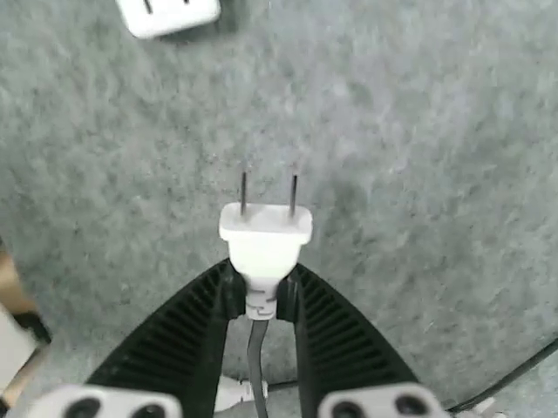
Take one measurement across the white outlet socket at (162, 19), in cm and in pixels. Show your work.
Physical span ≈ 3.0 cm
Endpoints: (123, 19), (216, 19)
Apparent span = 216 − 123 = 93 px
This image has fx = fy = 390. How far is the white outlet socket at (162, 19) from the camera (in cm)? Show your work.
Depth = focal length × physical span / apparent span = 390 × 3.0 / 93 = 12.6 cm
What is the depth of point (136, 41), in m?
0.146
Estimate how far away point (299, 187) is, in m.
0.174
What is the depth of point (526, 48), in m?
0.156
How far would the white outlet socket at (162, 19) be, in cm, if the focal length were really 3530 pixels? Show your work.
Depth = focal length × physical span / apparent span = 3530 × 3.0 / 93 = 113.9 cm
